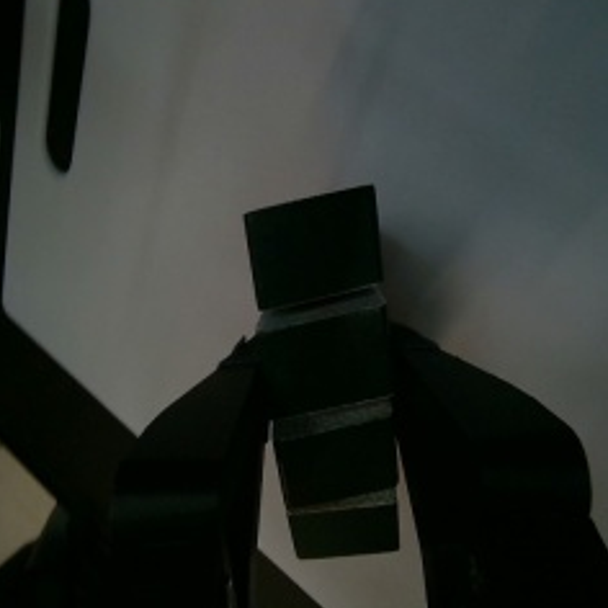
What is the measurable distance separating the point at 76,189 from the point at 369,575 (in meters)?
0.256

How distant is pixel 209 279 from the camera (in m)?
0.235

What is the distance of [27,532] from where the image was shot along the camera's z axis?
35.9 cm

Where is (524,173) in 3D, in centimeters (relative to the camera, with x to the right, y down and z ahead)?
(9.3, -4.1, 16.8)

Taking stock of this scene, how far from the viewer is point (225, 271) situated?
23.0 centimetres

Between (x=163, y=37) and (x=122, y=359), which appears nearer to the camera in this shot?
(x=163, y=37)

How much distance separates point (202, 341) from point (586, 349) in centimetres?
19.9

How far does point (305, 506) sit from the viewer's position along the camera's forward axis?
0.123 m

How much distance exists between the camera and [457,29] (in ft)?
0.543

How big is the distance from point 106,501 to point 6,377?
0.113m

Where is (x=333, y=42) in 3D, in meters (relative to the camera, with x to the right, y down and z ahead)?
(0.014, -0.091, 0.184)

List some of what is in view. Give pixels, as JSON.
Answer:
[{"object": "blocky dark green sushi roll", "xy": [318, 264]}]

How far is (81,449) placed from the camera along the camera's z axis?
308 millimetres

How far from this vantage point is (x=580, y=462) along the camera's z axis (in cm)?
7.2

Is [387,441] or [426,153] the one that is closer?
[387,441]

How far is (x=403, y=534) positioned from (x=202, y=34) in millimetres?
228

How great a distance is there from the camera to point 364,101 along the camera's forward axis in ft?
0.606

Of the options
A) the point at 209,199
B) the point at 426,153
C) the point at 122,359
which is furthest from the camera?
the point at 122,359
